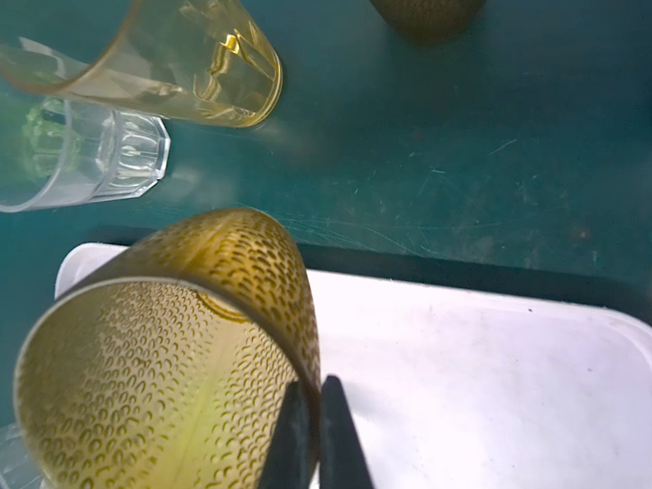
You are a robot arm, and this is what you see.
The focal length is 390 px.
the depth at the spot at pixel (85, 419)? 0.111 m
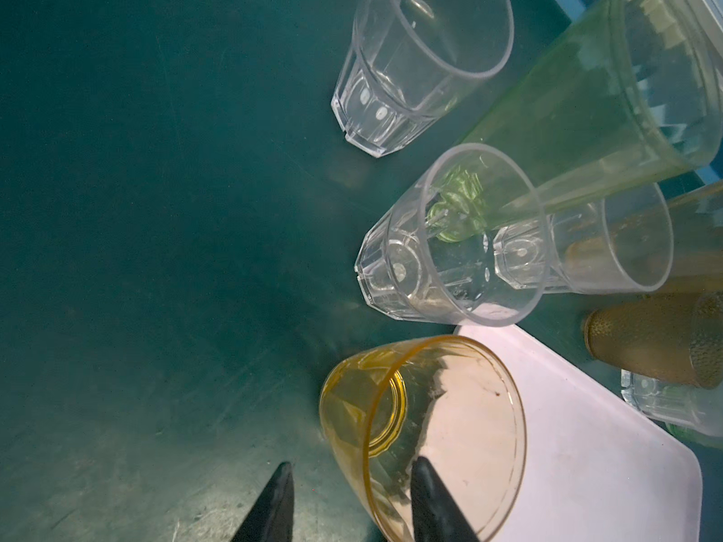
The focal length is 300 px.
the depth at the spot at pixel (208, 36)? 0.194 m
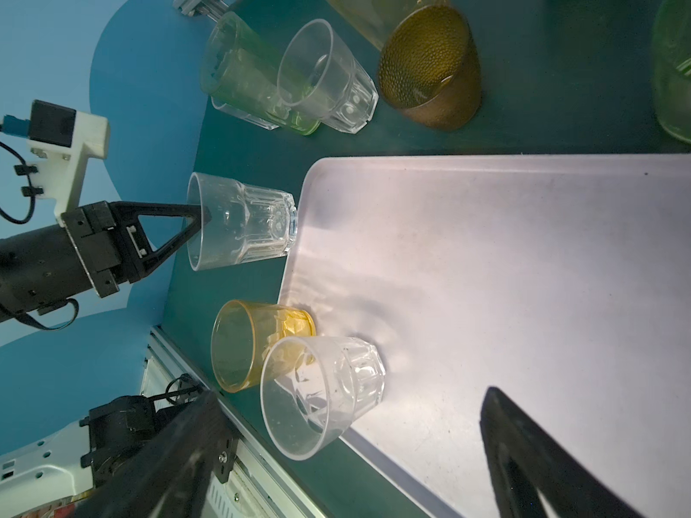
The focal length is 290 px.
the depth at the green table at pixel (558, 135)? 0.218 m
